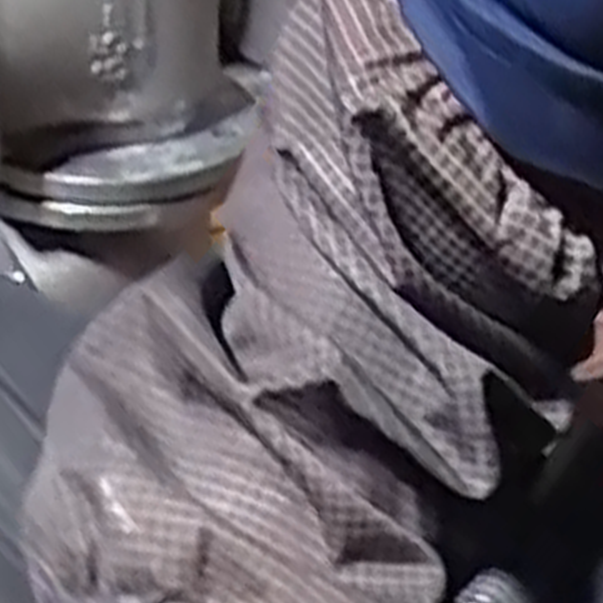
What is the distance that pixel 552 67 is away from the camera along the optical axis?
274mm

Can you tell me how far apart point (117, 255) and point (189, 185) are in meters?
0.082

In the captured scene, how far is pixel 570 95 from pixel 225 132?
0.493 m

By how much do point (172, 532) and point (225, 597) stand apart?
0.062 ft

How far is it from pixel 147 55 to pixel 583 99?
1.514 feet

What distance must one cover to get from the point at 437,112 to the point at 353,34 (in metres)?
0.030

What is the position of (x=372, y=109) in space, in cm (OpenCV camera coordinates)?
(1.6, -4.2, 29.5)

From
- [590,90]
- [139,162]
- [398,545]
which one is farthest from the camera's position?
[139,162]

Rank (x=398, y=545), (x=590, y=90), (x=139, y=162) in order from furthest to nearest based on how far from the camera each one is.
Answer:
1. (x=139, y=162)
2. (x=398, y=545)
3. (x=590, y=90)

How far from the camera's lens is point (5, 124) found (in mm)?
678

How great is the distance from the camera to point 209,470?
30.2cm

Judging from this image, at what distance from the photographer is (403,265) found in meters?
0.306

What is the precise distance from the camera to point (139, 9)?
67.7cm

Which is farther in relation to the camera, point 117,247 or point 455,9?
point 117,247

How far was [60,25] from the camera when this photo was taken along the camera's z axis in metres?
0.678

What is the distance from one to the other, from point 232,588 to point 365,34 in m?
0.130

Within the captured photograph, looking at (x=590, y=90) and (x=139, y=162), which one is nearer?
(x=590, y=90)

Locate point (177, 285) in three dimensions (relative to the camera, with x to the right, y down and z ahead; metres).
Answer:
(-0.030, -0.004, 0.319)

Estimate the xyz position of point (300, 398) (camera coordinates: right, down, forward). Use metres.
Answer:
(0.000, 0.022, 0.292)

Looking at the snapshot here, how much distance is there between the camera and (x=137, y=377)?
0.316 meters

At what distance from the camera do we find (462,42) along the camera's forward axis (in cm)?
29.0

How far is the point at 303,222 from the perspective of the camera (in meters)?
0.323

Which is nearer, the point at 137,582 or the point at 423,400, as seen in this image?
the point at 137,582
